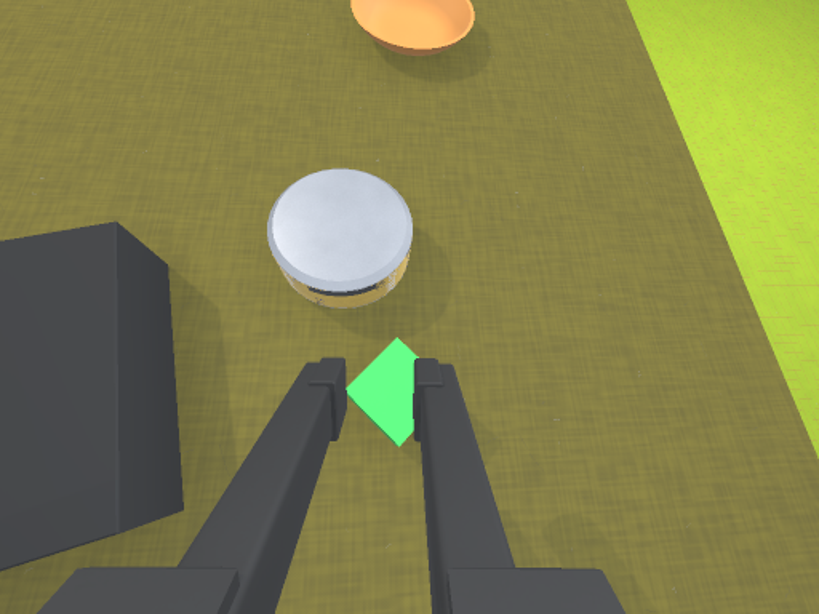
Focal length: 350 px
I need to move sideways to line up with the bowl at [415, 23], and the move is 19 millimetres right.
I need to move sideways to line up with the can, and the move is 27 millimetres left.
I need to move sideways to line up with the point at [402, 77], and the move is 8 millimetres right.
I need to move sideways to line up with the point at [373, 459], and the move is 8 millimetres left.
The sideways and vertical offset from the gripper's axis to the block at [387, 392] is 1 millimetre right and 24 millimetres down.
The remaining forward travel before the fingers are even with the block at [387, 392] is 36 millimetres.
